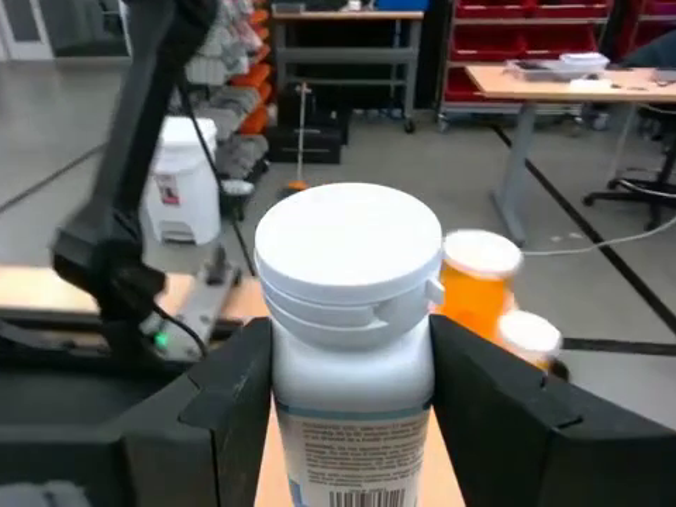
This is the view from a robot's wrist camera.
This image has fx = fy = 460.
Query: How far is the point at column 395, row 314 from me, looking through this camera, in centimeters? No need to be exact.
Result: 9cm
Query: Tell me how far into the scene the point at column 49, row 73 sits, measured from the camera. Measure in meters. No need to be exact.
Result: 5.13m
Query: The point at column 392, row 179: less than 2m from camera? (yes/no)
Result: no
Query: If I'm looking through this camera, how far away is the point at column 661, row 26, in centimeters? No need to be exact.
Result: 360cm
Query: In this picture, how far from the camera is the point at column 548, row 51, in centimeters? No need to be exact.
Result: 375cm
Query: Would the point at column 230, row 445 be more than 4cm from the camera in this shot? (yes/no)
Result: yes
